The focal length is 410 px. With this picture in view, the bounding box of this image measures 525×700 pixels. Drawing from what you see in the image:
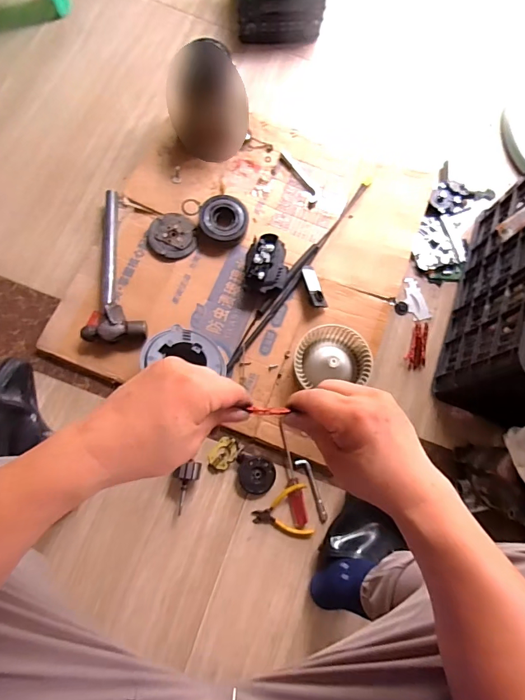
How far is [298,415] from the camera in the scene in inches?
13.18

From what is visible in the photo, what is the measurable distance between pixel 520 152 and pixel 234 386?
107.9cm

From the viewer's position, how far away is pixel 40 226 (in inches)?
35.58

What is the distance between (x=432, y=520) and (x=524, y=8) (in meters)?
1.429

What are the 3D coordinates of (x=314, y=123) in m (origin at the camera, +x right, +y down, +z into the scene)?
(0.134, -0.583, 1.063)

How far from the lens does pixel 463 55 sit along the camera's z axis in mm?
1105

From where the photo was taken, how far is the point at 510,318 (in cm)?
68.3

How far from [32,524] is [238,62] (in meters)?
1.158

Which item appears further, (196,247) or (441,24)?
(441,24)

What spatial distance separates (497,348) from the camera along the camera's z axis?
687 millimetres

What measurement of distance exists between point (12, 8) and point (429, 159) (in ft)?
3.618

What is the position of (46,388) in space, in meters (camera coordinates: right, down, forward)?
(-0.423, 0.075, 0.809)

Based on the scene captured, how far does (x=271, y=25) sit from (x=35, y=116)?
61.4 centimetres

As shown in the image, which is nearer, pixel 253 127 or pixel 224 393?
pixel 224 393

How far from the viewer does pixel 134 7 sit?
1.085 meters

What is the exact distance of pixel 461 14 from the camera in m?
1.130

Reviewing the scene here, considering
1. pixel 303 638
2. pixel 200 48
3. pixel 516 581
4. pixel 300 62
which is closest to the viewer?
pixel 516 581

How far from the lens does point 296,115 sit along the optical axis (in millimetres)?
1065

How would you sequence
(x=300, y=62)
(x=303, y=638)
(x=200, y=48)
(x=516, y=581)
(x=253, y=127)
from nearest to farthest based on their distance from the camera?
(x=516, y=581), (x=303, y=638), (x=200, y=48), (x=253, y=127), (x=300, y=62)

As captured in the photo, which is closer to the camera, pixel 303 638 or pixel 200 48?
pixel 303 638

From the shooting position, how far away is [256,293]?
841 millimetres

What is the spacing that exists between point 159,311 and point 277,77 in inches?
28.10

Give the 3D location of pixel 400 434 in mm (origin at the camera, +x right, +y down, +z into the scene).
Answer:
(102, 62, 303)
